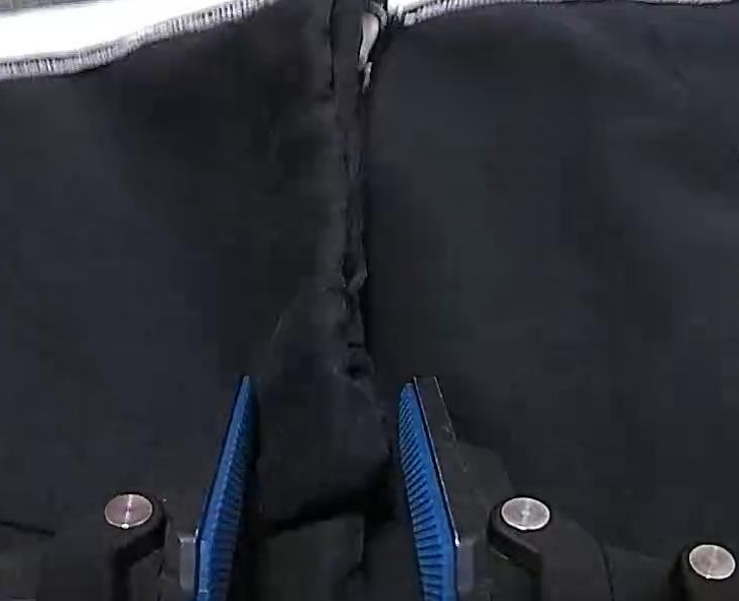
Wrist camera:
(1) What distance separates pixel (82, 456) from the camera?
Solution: about 12.9 cm
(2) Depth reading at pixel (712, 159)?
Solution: about 15.1 cm
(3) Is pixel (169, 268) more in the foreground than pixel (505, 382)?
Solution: no
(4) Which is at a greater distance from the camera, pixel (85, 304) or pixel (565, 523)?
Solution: pixel (85, 304)
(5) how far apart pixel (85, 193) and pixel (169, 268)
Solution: about 4.4 cm
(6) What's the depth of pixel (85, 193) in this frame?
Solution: about 17.0 cm
